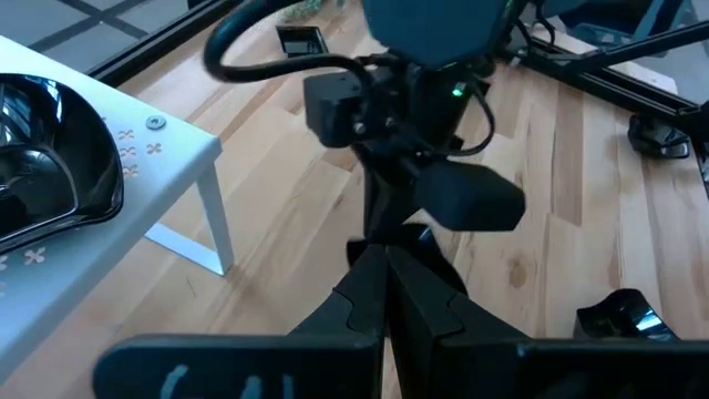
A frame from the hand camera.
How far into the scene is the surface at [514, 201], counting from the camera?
20.2 cm

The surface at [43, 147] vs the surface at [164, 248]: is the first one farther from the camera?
no

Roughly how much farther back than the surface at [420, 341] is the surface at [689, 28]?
43.0 cm

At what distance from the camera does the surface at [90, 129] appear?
14.2 cm

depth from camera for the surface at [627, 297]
32.5 cm

